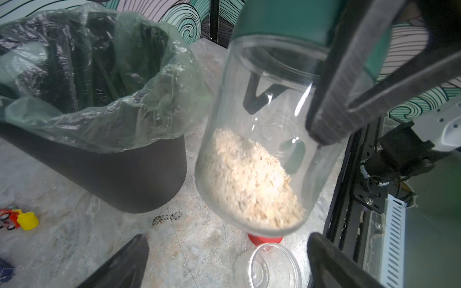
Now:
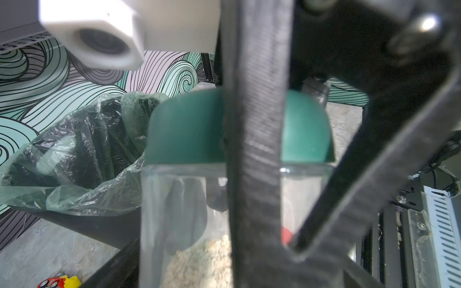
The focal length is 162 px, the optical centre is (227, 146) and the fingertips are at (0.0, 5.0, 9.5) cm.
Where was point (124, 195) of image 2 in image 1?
[112, 131]
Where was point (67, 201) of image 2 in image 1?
[38, 118]
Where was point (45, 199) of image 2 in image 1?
[3, 107]
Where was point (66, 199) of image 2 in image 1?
[35, 116]
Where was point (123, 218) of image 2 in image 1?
[105, 158]
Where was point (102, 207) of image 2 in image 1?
[84, 138]
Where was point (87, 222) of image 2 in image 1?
[58, 153]
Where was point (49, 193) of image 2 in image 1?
[9, 103]
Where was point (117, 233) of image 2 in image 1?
[93, 176]
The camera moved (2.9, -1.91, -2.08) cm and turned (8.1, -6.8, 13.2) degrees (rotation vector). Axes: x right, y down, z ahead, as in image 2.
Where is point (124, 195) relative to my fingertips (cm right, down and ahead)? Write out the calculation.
In image 1: (112, 131)
Lens distortion: small, but non-square pixels can throw off triangulation
Estimated depth ≈ 16.5 cm
Right of the camera ≈ -10.6 cm
Down from the camera ≈ 4.6 cm
From the fingertips = (right, down, depth) - fingertips = (-10.6, 4.6, 16.5) - (0.0, 5.0, 9.5) = (-10.6, -0.4, 7.0) cm
Between the fingers? no
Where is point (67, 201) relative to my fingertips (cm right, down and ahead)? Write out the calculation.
In image 1: (38, 118)
Lens distortion: small, but non-square pixels can throw off triangulation
Estimated depth ≈ 14.7 cm
Right of the camera ≈ -14.6 cm
Down from the camera ≈ 4.6 cm
From the fingertips = (right, down, depth) - fingertips = (-14.6, 4.6, 14.7) - (0.0, 5.0, 9.5) = (-14.6, -0.4, 5.2) cm
Between the fingers? no
